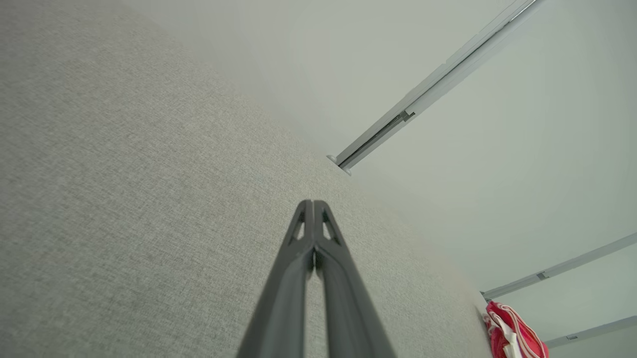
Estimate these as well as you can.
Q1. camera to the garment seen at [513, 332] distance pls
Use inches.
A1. around 17.5in

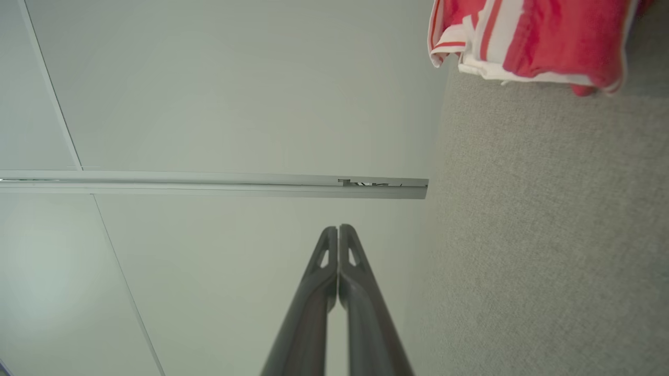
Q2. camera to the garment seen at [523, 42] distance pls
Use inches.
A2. around 4.4in

